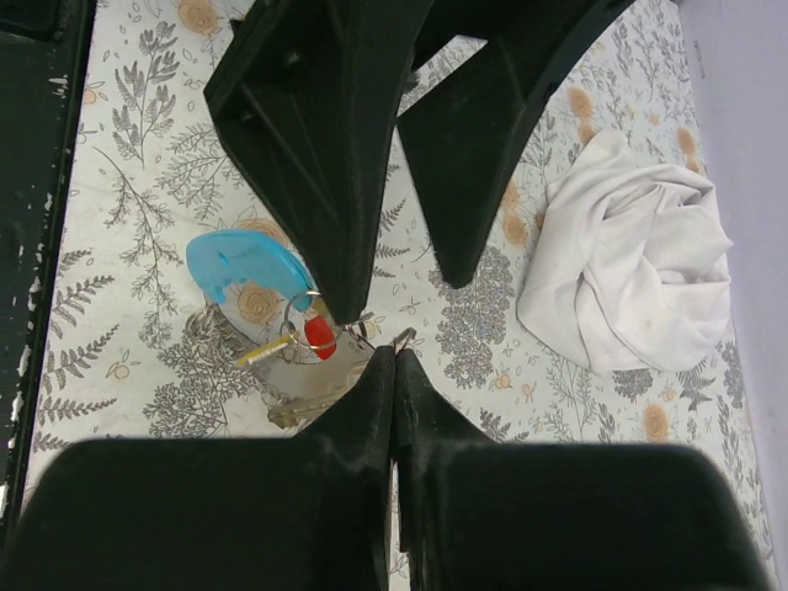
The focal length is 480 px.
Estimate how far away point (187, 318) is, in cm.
29.9
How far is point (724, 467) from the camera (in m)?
0.53
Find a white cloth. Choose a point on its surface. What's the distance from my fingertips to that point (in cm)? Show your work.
Where the fingertips would meet: pixel (396, 361), depth ~ 14.9 cm
White cloth: pixel (628, 288), depth ~ 47.8 cm
Forward = object depth - fingertip depth = 47.8 - 14.9 = 32.9 cm
Right of the fingertips ~ 23.0 cm
Down from the fingertips ~ -3.1 cm
Straight-line distance = sqrt(forward**2 + right**2 + down**2) = sqrt(32.9**2 + 23.0**2 + (-3.1)**2) = 40.3 cm
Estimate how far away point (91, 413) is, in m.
0.27
